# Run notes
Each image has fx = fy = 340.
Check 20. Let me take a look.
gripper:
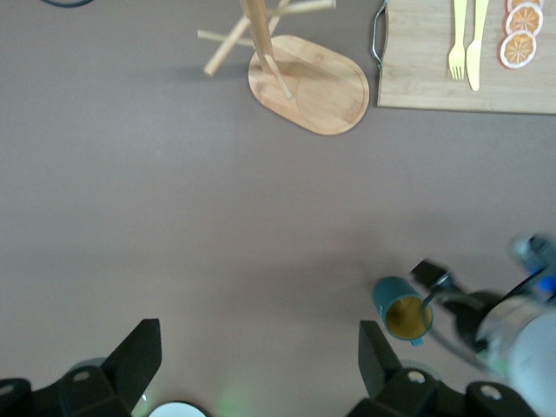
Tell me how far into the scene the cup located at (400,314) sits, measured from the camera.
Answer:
~59.9 centimeters
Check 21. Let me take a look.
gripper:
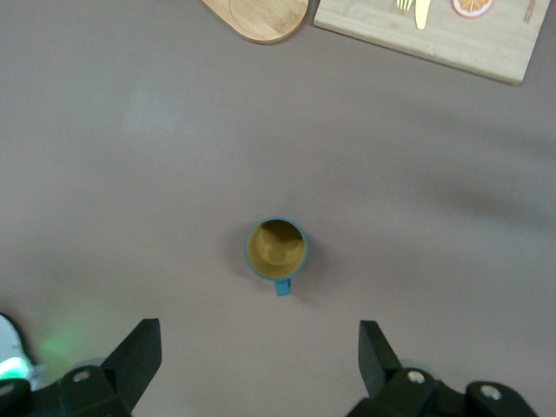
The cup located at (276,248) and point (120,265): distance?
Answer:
~25.9 centimeters
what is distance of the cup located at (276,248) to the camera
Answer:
~51.8 centimeters
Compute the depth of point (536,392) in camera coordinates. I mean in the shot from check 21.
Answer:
~50.2 centimeters
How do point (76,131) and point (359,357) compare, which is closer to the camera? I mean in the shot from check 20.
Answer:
point (359,357)
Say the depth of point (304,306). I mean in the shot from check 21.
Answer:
~52.7 centimeters
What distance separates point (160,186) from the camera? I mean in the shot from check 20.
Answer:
~63.3 centimeters
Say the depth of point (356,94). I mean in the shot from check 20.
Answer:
~58.5 centimeters
